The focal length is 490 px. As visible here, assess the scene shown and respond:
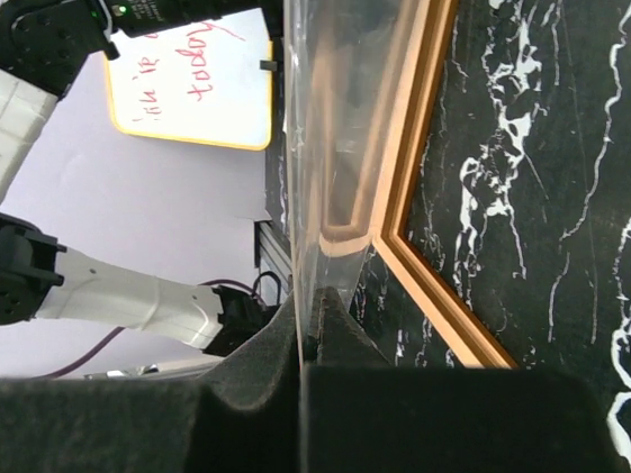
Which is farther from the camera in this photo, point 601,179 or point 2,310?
point 2,310

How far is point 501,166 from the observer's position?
298 millimetres

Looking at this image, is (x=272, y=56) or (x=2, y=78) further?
(x=272, y=56)

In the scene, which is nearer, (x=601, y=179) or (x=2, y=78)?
(x=601, y=179)

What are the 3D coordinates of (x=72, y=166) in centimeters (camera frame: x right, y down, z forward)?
(-39.5, -11.4, 80.9)

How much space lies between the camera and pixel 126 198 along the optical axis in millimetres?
855

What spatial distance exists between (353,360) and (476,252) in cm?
26.2

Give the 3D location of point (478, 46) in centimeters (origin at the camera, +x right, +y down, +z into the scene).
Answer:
(10.5, -12.3, 30.9)

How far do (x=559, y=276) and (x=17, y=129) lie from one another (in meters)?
0.396

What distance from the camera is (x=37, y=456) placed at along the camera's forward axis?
31 millimetres

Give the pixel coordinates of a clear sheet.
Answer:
(333, 98)

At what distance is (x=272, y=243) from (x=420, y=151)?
0.516 m

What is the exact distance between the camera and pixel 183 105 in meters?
0.755

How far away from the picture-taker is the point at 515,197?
287mm

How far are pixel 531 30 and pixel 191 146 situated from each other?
67.5 centimetres

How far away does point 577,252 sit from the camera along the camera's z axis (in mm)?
248

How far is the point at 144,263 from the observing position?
2.989ft

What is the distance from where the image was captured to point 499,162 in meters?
0.298
